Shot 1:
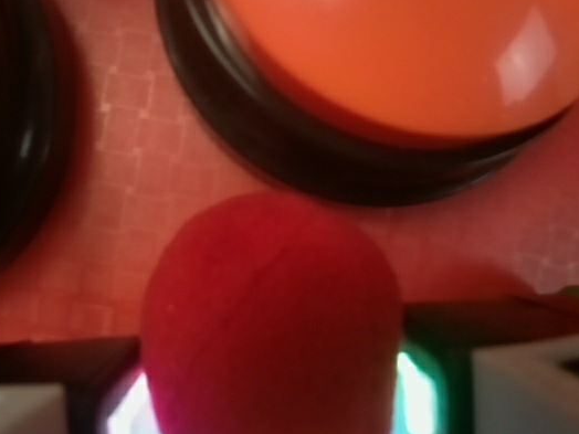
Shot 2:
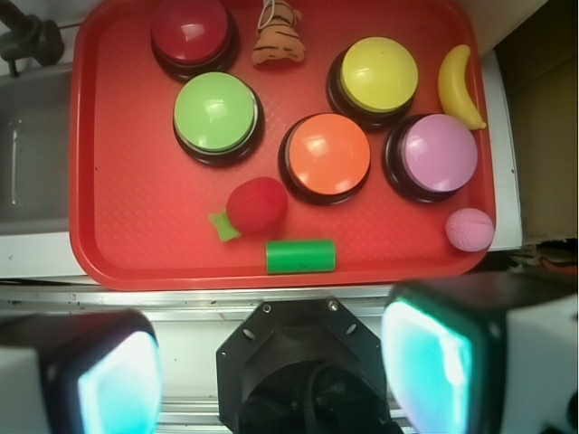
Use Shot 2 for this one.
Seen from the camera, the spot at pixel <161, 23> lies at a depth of 10.4 in.
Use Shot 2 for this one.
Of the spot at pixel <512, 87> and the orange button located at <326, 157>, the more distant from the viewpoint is the spot at pixel <512, 87>.
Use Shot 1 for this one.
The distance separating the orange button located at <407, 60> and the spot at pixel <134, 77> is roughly 2.2 in.
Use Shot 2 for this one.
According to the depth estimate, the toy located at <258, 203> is 9.8 in from the camera.
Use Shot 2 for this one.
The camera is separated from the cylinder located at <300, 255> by 10.4 in.
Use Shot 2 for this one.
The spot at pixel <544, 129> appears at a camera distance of 11.3 in.
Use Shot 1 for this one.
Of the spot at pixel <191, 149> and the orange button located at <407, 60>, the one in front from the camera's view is the orange button located at <407, 60>.
